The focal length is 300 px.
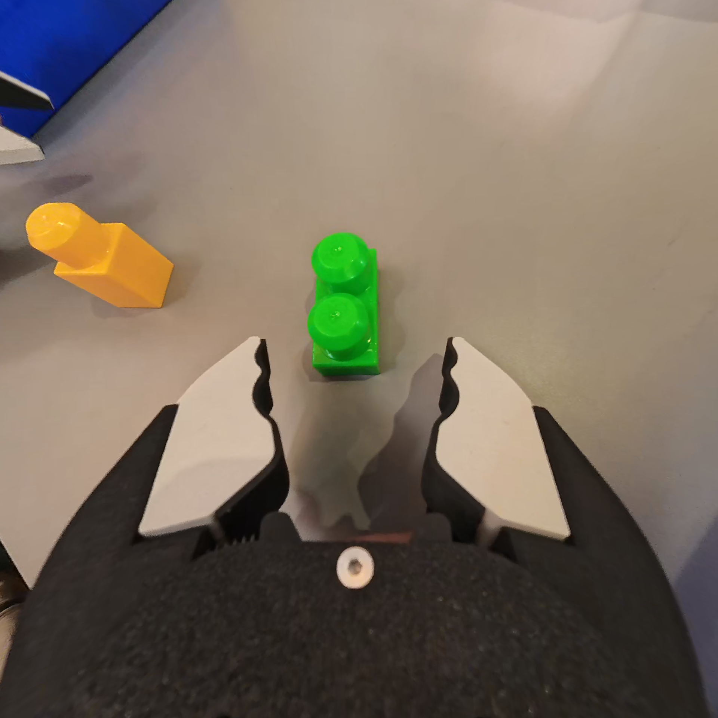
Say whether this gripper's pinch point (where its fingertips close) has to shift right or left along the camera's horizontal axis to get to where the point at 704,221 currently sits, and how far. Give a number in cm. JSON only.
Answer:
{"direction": "right", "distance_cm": 18.0}

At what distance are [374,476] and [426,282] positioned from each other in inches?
4.18

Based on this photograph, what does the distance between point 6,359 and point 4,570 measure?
0.20 meters

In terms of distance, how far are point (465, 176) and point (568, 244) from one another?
2.89 inches

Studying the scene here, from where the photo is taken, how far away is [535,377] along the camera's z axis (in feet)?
0.48

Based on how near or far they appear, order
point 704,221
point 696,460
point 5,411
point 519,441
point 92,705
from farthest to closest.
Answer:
point 5,411 > point 704,221 > point 696,460 > point 519,441 > point 92,705

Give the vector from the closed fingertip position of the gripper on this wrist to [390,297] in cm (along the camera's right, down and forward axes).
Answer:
(1.8, -2.5, 2.5)

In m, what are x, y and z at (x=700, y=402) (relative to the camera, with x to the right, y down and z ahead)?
(0.150, 0.019, 0.133)

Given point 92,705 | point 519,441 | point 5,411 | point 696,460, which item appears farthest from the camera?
point 5,411

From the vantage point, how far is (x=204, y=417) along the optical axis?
0.271 ft

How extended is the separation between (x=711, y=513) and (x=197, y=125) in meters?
0.38

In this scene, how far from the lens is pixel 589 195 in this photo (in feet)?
0.56

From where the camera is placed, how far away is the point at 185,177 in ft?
0.71

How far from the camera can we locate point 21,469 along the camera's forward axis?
167 mm

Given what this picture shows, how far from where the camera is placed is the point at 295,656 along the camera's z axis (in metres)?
0.04

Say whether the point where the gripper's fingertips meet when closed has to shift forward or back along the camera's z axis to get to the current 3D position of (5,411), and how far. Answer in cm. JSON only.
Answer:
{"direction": "forward", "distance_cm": 3.7}

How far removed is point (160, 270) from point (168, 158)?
0.11m

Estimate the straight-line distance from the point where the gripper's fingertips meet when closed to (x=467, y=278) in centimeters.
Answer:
7.3

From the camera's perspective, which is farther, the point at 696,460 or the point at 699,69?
the point at 699,69

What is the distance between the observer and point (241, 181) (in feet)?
0.69

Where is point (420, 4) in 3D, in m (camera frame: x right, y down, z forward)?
(0.049, -0.281, 0.238)

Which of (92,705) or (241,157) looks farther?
(241,157)

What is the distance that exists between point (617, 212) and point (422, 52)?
0.18 m

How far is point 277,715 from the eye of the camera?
3.6 cm

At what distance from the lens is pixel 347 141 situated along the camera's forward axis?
0.679ft

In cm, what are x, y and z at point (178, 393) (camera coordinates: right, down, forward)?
(-10.1, 1.9, 16.9)

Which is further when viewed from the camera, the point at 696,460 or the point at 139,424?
the point at 139,424
